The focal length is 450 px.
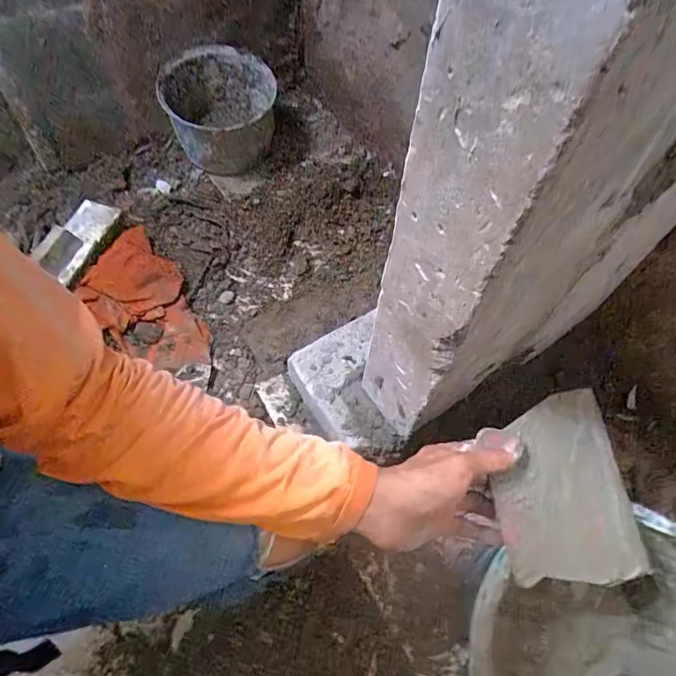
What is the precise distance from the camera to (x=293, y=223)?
94.5cm

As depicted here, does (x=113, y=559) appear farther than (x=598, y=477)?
No

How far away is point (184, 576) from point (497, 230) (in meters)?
0.37

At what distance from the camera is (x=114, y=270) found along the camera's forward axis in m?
0.82

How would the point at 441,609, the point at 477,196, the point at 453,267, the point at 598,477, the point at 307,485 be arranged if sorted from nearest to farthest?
1. the point at 477,196
2. the point at 453,267
3. the point at 307,485
4. the point at 598,477
5. the point at 441,609

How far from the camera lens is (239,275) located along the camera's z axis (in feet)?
2.90

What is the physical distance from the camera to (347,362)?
0.68 m

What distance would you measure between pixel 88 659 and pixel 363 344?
552mm

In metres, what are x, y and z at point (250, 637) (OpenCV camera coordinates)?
(-0.115, 0.395, 0.594)

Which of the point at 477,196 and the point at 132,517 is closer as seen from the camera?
the point at 477,196

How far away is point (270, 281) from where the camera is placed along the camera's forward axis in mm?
888

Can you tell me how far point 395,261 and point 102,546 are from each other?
0.34 m

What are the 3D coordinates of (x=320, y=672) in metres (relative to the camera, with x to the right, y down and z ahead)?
(-0.023, 0.428, 0.577)

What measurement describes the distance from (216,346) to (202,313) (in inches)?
3.42

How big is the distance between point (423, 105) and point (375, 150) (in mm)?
884

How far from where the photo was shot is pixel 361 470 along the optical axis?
37.6 cm

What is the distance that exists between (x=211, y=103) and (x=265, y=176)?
0.23m

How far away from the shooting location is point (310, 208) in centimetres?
95.1

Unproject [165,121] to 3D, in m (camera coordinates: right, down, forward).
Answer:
(-0.376, -0.472, 0.985)

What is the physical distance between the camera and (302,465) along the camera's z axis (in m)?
0.37

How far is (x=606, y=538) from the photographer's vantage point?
16.27 inches

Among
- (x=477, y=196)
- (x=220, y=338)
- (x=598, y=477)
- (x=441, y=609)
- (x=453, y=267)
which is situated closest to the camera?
(x=477, y=196)

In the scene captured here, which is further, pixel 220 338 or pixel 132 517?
pixel 220 338
